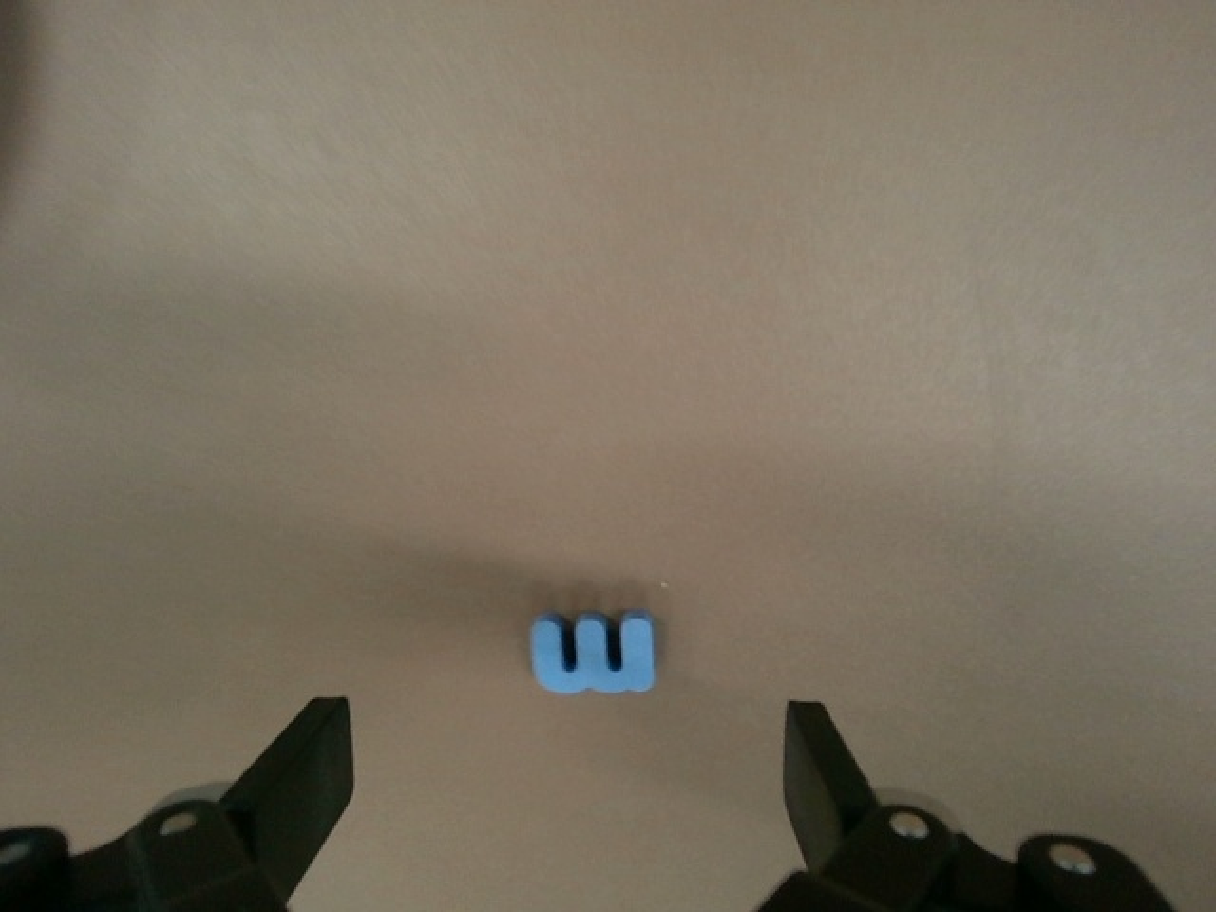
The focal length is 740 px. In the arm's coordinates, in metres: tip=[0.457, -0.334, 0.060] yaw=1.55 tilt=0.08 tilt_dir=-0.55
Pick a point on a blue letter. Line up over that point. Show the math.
Blue letter: at (591, 654)
Spot straight below the gripper: (587, 640)
Gap right in the picture ≈ 0.001 m
Gap up in the picture ≈ -0.005 m
Picture right, in the arm's axes = (cos(yaw), sin(yaw)) = (cos(1.55), sin(1.55)) = (0.021, 1.000)
Picture up, in the arm's axes = (-sin(yaw), cos(yaw)) = (-1.000, 0.021)
Move = gap right * picture right + gap up * picture up = 0.001 * (0.021, 1.000) + (-0.005) * (-1.000, 0.021) = (0.005, 0.001) m
Goal = tip + move = (0.457, -0.334) + (0.005, 0.001) = (0.462, -0.333) m
Distance to move = sqrt(0.005^2 + 0.001^2) = 0.005 m
Lined up already (within 0.02 m)? 0.005 < 0.02, so yes
